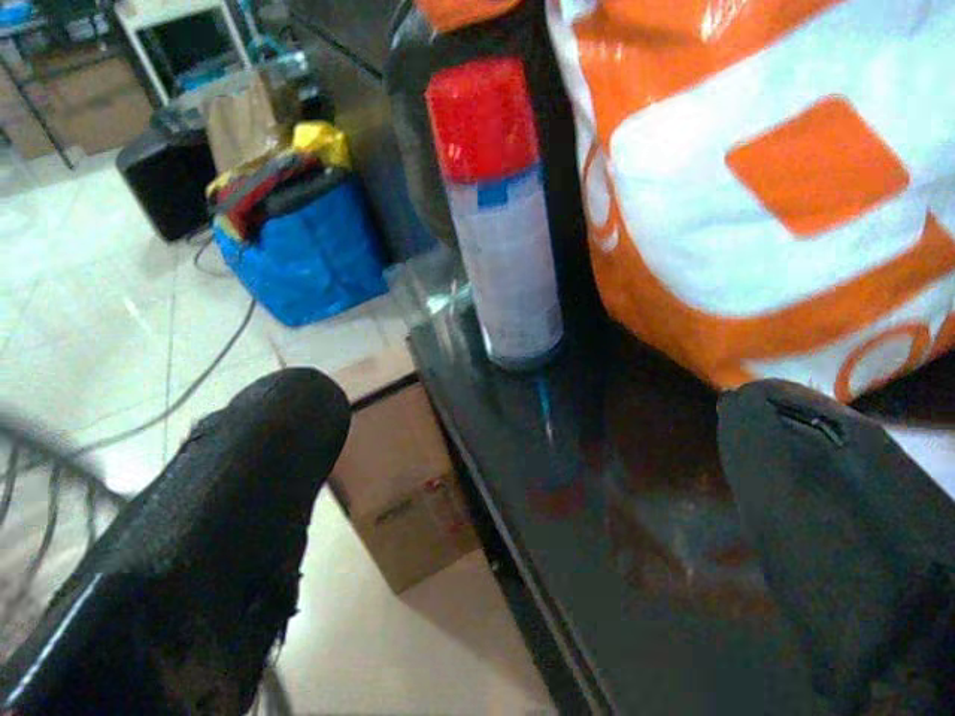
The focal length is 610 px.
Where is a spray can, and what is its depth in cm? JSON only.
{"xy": [497, 209], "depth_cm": 35.3}
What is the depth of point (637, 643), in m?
0.292
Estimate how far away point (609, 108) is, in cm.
28.9
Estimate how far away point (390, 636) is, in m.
0.838
